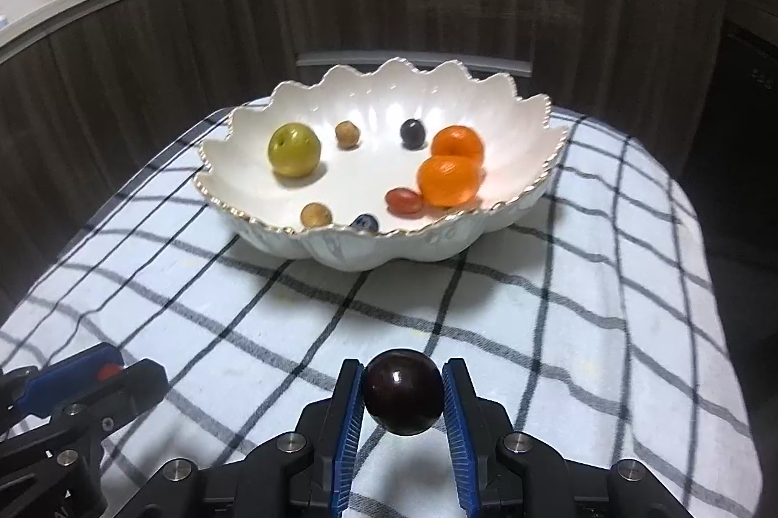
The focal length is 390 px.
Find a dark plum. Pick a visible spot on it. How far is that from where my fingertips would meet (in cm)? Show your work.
Where the fingertips would meet: at (405, 373), depth ≈ 12.9 cm
Dark plum: at (403, 391), depth ≈ 10.8 cm
Ahead = object depth - fingertip depth = 10.8 - 12.9 = -2.1 cm
Right of the fingertips ≈ -0.1 cm
Down from the fingertips ≈ 0.0 cm
Straight-line distance = √(ahead² + right² + down²) = √((-2.1)² + (-0.1)² + 0.0²) = 2.1 cm
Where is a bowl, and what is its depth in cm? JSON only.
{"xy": [522, 205], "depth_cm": 21.3}
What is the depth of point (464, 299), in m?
0.234
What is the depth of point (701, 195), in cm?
62.2
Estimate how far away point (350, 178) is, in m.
0.326
